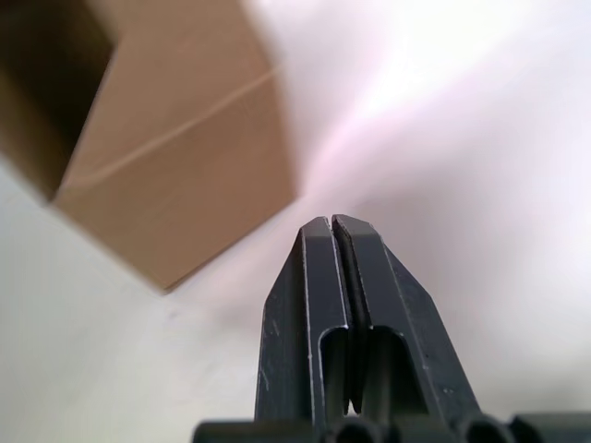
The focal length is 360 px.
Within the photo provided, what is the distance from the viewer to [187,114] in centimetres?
8.7

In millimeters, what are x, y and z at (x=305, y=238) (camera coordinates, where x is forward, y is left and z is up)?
(77, -3, -5)

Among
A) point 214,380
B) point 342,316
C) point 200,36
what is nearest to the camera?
point 342,316

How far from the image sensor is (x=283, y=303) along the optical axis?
0.212 feet

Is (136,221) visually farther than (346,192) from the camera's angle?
No

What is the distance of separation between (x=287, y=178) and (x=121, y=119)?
0.063 meters

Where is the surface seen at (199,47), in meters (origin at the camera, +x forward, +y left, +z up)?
(0.081, 0.020, 0.038)

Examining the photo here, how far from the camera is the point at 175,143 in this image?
0.295ft

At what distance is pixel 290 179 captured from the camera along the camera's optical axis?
13.3 cm

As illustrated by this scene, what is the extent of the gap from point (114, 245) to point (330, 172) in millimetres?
85

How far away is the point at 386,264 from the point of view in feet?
0.227

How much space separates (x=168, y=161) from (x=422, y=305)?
0.068 meters

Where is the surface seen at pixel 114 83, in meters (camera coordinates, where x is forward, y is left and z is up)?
(0.078, 0.038, 0.029)

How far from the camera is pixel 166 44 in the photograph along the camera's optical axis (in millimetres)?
78

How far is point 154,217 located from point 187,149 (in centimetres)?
2.3

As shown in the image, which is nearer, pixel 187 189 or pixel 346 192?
pixel 187 189

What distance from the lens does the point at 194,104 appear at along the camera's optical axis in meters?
0.087

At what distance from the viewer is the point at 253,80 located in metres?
0.092

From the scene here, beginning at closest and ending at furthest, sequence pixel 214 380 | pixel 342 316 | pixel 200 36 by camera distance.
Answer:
pixel 342 316 → pixel 200 36 → pixel 214 380

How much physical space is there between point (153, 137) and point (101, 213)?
24 mm

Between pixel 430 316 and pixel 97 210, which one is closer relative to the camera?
pixel 430 316

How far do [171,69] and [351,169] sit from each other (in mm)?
85

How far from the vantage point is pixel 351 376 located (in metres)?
0.064
